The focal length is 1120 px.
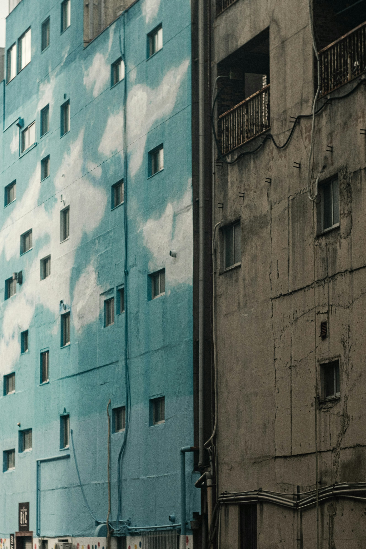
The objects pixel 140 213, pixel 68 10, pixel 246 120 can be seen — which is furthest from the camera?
pixel 68 10

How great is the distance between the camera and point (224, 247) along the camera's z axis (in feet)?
87.7

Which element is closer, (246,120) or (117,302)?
(246,120)

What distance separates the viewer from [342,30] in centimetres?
2378

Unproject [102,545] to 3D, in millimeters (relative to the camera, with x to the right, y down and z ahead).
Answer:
(-2304, 7733, 31766)

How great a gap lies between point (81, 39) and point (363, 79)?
16.7m

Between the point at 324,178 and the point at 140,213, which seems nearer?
the point at 324,178

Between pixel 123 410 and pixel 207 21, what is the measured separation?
35.7ft

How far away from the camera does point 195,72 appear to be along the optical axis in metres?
28.4

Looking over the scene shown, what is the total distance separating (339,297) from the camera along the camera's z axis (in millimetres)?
21672

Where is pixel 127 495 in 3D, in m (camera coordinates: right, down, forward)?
(-1.51, 6.04, 30.48)

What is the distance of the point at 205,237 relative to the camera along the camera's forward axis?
89.9 ft

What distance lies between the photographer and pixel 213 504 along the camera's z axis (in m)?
25.7

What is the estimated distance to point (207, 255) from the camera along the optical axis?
89.7 ft

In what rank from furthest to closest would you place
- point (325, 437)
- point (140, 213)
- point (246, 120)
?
point (140, 213), point (246, 120), point (325, 437)

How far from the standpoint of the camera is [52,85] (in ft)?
127

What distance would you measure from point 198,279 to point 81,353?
8288mm

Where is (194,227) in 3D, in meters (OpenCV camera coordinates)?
(0.29, -1.14, 27.69)

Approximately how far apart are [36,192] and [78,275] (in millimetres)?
5720

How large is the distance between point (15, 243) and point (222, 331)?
17149 millimetres

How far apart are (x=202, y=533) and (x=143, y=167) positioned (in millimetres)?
10409

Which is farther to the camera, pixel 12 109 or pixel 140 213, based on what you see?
pixel 12 109

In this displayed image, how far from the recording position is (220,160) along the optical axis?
27.2 meters
